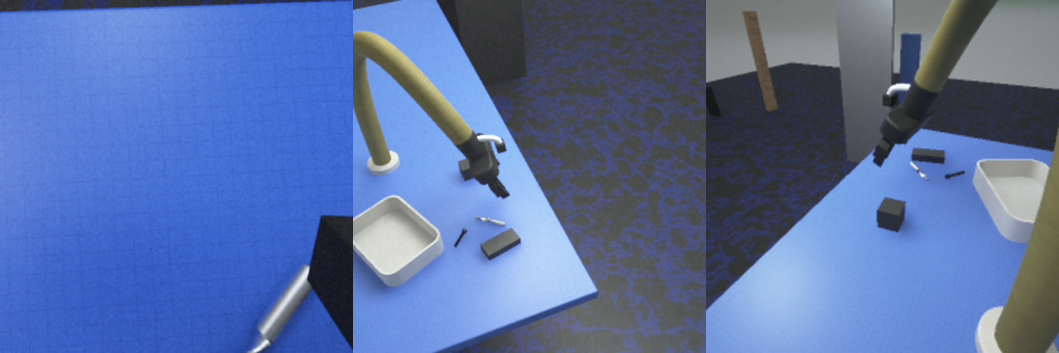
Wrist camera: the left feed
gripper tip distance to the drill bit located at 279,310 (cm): 10.3
